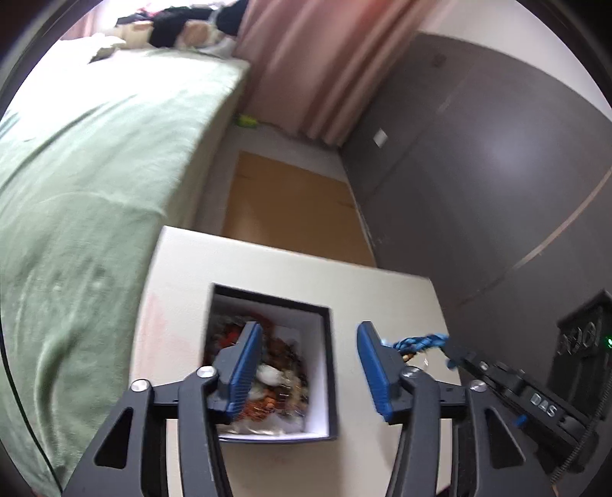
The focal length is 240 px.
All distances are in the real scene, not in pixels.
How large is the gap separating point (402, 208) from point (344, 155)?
768 millimetres

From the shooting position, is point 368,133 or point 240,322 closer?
point 240,322

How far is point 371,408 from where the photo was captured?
8.89 inches

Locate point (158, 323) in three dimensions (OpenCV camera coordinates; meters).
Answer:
(-0.138, 0.053, 0.182)

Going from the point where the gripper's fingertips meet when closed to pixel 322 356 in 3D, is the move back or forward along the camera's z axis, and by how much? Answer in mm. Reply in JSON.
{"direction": "forward", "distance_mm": 59}

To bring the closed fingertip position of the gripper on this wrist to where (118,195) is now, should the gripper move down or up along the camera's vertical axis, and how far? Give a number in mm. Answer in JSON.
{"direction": "up", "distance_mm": 126}

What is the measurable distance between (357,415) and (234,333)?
160 mm

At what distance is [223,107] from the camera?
1.854 ft

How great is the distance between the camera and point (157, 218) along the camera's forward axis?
245mm

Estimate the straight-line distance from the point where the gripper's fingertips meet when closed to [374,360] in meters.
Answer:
0.05

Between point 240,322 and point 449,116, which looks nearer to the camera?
point 240,322

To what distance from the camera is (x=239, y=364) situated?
81mm

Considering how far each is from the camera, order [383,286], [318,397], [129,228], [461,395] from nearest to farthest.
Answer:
[461,395] → [318,397] → [129,228] → [383,286]

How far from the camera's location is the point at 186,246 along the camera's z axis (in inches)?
9.37

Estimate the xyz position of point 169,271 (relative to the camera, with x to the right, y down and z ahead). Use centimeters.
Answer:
(-14.2, 0.6, 21.4)

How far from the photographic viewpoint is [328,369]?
0.18 meters

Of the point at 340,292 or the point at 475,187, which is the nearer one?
the point at 340,292

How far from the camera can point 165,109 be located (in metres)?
0.38

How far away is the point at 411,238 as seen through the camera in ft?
2.95

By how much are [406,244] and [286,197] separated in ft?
1.90

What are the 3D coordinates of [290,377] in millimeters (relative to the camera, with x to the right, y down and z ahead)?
(-16, 102, 199)

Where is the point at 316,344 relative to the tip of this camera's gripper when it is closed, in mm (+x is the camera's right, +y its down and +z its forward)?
(8, 37, 74)

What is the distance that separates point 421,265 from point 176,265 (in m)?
0.84

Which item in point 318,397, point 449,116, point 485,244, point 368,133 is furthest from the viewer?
point 368,133

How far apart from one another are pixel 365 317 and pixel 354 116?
151.8 cm

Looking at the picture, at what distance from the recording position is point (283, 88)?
3.719ft

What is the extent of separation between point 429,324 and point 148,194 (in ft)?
1.51
